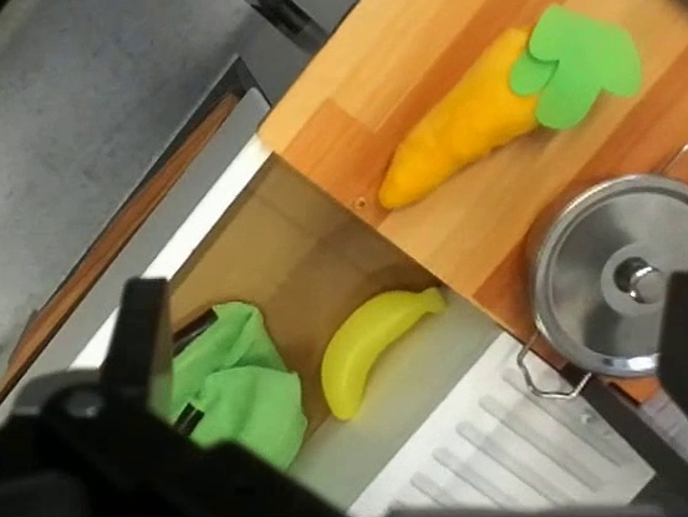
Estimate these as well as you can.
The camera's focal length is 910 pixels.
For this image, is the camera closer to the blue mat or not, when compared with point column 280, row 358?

I can't find the blue mat in this picture.

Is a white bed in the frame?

no

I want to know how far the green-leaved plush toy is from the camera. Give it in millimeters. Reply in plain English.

About 420 millimetres from the camera.

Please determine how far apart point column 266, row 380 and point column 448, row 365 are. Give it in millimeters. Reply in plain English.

The distance is about 109 millimetres.

